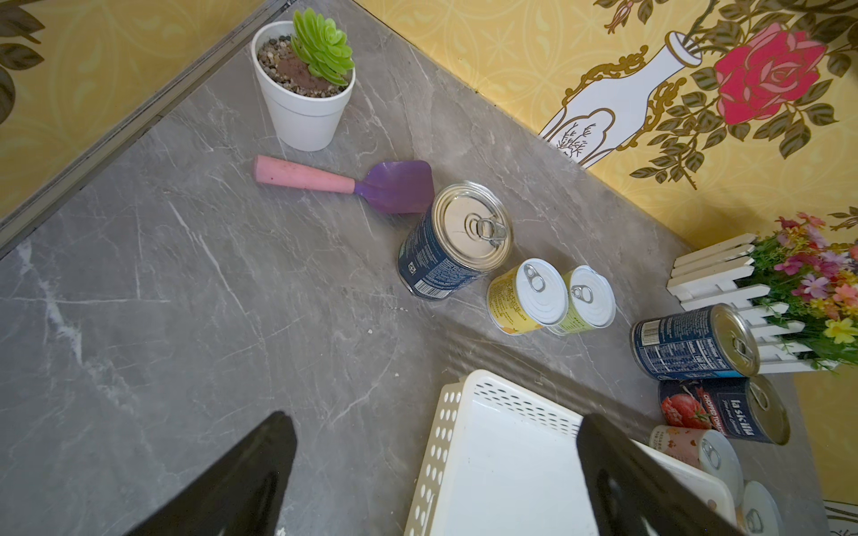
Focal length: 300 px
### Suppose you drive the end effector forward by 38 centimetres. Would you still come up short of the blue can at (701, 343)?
no

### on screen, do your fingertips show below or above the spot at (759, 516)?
above

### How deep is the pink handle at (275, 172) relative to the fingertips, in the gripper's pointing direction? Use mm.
242 millimetres

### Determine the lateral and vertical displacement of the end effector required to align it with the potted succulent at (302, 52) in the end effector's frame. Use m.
left: 0.115 metres; up: 0.122 metres

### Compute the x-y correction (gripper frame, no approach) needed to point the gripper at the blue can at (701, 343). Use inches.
right: 13.5 inches; down: 6.7 inches

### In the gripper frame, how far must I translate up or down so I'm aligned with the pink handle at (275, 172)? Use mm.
up: 26 millimetres

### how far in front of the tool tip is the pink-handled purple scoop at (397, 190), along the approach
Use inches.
12.1 inches

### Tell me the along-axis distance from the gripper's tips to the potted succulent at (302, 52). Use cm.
25.3 centimetres

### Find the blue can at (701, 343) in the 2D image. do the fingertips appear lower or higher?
lower

